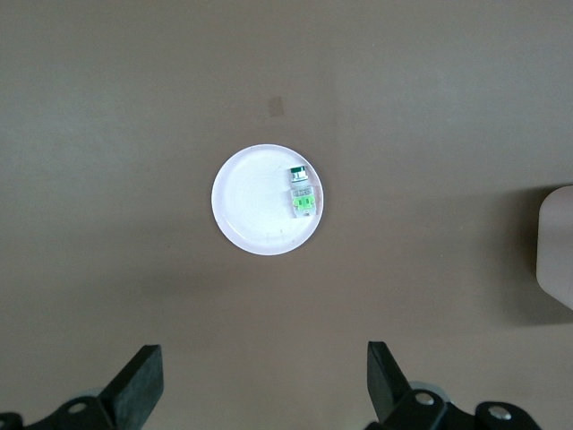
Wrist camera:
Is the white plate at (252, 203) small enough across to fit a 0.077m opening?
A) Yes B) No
B) No
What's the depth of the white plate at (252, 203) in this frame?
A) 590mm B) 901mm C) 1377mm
A) 590mm
